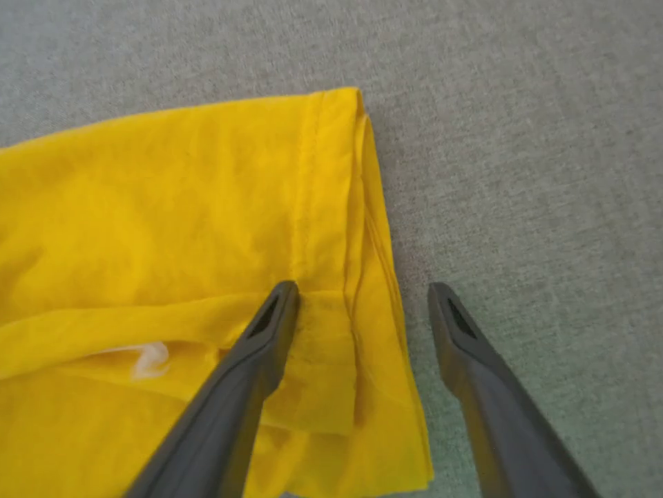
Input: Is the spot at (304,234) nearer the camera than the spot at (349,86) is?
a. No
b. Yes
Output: b. Yes
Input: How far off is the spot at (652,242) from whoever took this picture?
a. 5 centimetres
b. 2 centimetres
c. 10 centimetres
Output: c. 10 centimetres
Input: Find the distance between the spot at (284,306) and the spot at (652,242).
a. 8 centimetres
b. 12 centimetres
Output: b. 12 centimetres
